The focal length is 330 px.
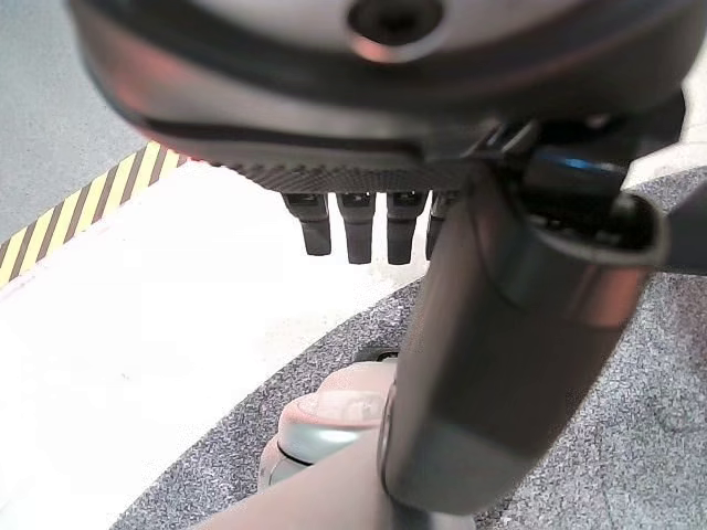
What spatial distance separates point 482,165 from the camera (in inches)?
2.31

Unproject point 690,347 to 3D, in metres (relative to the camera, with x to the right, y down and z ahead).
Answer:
(0.448, 0.095, 0.467)

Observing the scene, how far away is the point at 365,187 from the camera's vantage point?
0.080 metres

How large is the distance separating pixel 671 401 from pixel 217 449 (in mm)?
648

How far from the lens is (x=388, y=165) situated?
0.062 meters

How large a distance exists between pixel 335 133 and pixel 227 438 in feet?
1.834

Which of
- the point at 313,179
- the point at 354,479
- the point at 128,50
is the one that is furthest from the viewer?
the point at 354,479

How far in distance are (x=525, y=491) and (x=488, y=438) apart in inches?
19.55

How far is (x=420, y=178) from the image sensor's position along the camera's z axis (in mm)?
67

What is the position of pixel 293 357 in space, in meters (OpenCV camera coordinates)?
(-0.120, 0.122, 0.522)

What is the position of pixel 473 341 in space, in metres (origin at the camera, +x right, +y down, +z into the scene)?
(0.018, 0.011, 0.060)

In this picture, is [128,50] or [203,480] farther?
[203,480]

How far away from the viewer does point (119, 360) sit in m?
0.549

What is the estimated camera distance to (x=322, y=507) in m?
0.107

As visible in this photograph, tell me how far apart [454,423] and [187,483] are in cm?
58.1

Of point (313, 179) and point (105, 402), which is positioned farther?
point (105, 402)

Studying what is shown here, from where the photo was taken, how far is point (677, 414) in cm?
45.5

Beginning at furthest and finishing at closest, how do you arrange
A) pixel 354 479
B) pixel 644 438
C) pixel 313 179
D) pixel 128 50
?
pixel 644 438 > pixel 354 479 > pixel 313 179 > pixel 128 50

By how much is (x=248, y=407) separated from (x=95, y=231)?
44.8 centimetres

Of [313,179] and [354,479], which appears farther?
[354,479]

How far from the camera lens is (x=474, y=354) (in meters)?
0.061

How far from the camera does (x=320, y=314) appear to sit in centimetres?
53.1

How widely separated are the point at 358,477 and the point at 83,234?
2.462 feet
